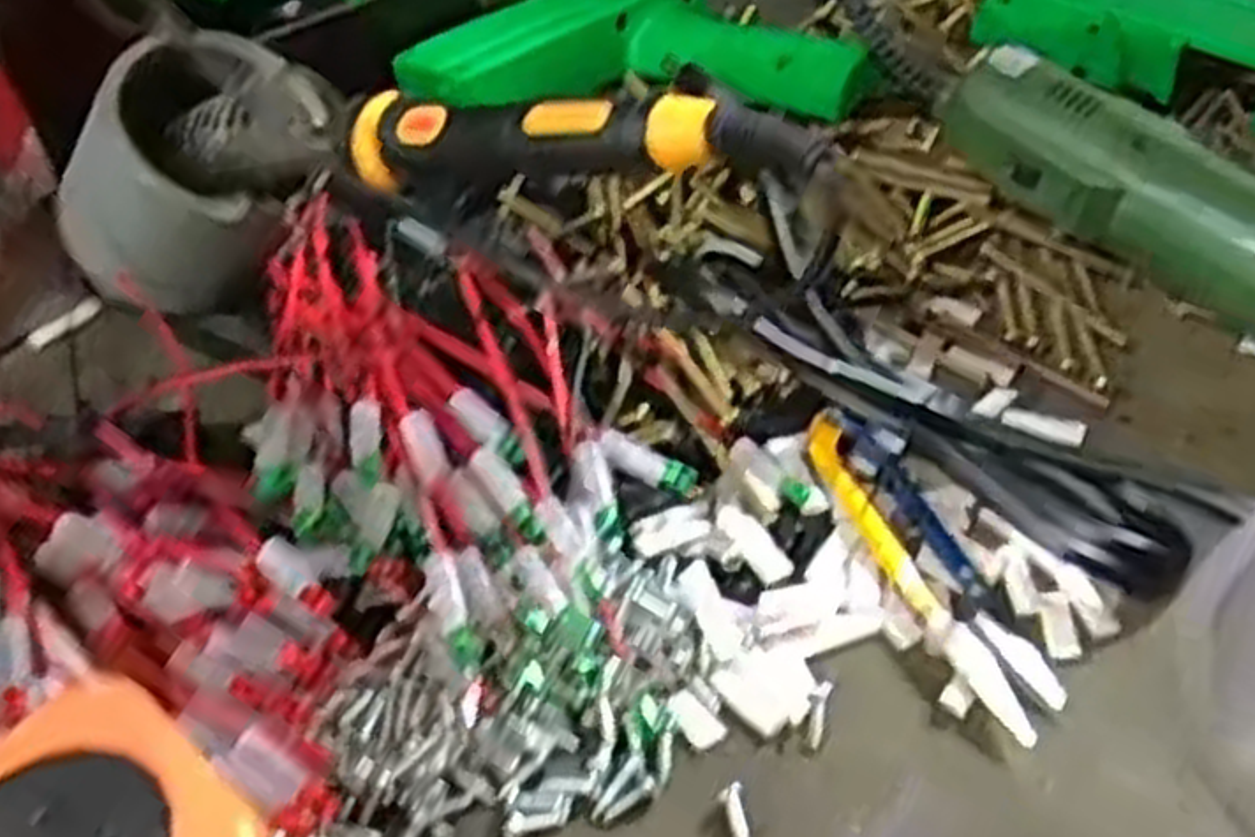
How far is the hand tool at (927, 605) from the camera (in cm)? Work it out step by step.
Opposite edges: (808, 428), (1033, 749)
Real size across the view ≈ 9.8 cm
Apparent size = √((1033 - 808)² + (749 - 428)²) = 392 px
Focal length ≈ 1370 px
Distance from the camera = focal length · real size / apparent size = 1370 · 9.8 / 392 = 34.3 cm
